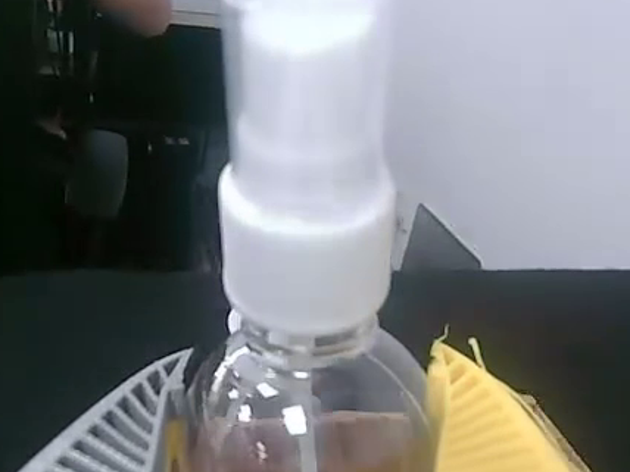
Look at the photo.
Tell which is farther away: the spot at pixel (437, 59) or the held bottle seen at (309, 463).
The spot at pixel (437, 59)

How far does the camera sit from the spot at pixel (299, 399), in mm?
102 millimeters

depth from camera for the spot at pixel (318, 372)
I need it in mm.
102 millimeters

